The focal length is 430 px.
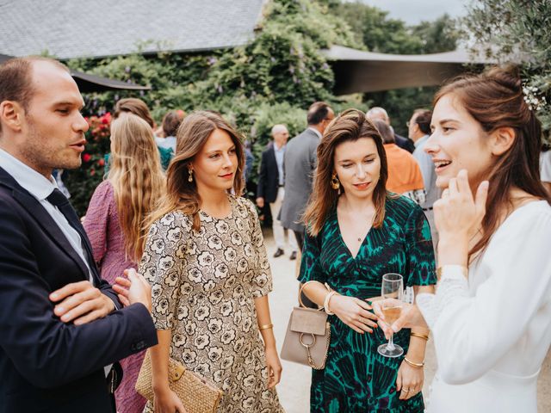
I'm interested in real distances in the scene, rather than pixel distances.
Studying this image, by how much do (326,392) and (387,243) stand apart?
2.64 ft

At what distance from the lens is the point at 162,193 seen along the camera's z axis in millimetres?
3047

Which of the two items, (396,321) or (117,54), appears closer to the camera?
(396,321)

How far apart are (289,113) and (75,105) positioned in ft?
28.3

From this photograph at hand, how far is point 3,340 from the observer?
3.84 feet

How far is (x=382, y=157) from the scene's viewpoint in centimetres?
226

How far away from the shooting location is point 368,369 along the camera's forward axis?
204 cm

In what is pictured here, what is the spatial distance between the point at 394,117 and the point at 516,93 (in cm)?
2899

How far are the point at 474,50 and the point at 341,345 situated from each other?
3.62m

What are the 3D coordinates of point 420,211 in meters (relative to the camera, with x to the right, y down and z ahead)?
(0.74, 0.02, 2.17)

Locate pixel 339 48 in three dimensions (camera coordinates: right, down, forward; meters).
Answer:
(1.88, -4.63, 12.54)

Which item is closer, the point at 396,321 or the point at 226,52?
the point at 396,321

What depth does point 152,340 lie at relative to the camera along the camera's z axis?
56.6 inches

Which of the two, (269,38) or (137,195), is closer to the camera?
(137,195)

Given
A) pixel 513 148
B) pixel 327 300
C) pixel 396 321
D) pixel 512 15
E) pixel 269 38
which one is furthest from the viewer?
pixel 269 38

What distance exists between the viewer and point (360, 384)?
205cm

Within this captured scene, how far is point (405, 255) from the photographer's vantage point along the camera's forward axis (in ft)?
6.92

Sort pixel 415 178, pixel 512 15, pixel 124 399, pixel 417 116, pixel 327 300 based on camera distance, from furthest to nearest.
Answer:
pixel 417 116
pixel 415 178
pixel 512 15
pixel 124 399
pixel 327 300

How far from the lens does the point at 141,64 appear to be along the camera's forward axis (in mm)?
12336

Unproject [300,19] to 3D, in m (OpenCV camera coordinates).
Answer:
(0.68, -5.19, 11.85)

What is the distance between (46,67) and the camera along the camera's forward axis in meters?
1.45

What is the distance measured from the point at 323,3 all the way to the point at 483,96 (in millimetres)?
28101

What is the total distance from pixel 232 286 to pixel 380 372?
0.82m
